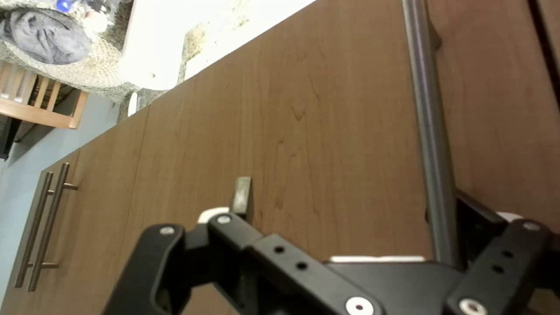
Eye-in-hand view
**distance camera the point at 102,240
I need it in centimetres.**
Approximately 42.4 cm

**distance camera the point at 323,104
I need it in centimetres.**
Approximately 22.1 cm

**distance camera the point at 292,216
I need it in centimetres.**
Approximately 21.2 cm

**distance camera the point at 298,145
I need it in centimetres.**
Approximately 22.7 cm

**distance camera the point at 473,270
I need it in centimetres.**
Approximately 8.4 cm

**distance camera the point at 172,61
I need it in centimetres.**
Approximately 96.6 cm

